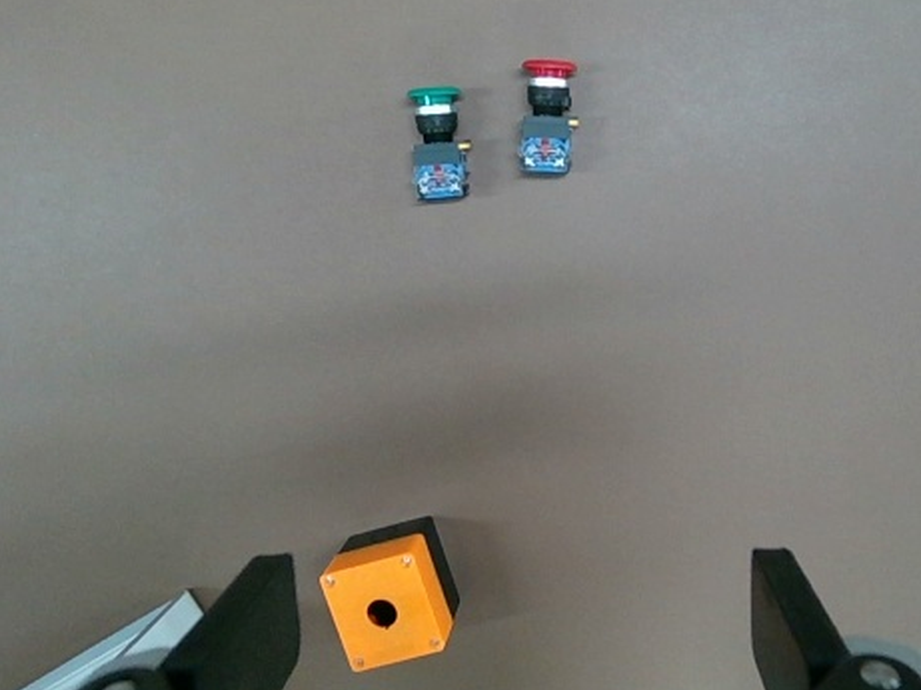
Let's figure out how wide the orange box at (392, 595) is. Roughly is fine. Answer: About 9 cm.
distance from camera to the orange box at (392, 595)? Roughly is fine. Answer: It's roughly 55 cm from the lens.
